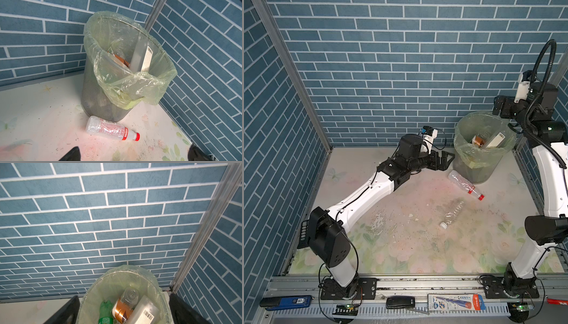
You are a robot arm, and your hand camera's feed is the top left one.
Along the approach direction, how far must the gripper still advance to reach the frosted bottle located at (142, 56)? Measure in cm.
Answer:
I'd say 29.5 centimetres.
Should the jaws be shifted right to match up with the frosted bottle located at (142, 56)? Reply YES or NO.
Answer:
YES
